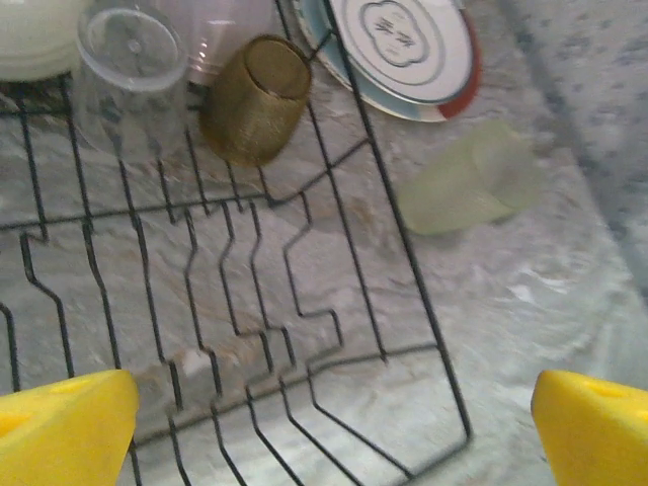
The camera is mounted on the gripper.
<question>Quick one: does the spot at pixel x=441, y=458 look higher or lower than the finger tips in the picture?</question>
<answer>In the picture, the spot at pixel x=441, y=458 appears lower than the finger tips.</answer>
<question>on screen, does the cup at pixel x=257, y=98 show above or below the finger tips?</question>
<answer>In the picture, the cup at pixel x=257, y=98 is above the finger tips.</answer>
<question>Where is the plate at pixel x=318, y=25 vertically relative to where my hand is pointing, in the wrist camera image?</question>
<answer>You need 9.8 cm up.</answer>
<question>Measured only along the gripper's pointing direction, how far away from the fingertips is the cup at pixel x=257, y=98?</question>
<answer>19.9 cm.</answer>
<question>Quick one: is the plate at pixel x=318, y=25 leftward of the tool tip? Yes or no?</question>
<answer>yes</answer>
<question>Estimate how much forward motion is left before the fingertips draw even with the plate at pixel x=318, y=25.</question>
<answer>Around 38.3 cm forward.</answer>
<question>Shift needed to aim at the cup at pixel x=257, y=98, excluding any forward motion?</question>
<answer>4.9 cm to the left and 4.6 cm up should do it.</answer>
